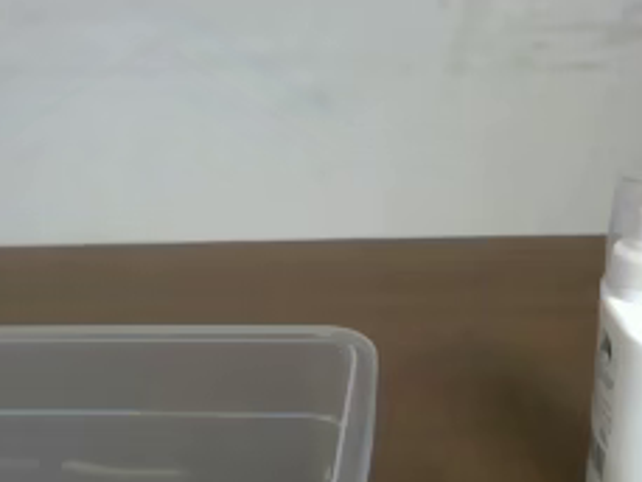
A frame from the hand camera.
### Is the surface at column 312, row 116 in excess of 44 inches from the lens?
no

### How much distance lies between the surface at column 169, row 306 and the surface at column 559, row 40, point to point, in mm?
296 millimeters

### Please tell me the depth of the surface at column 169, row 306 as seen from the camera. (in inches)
22.5 inches

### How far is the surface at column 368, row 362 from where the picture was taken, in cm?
28.8 centimeters

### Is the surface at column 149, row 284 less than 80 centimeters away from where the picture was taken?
yes

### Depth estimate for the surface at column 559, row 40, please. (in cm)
58.2 centimeters

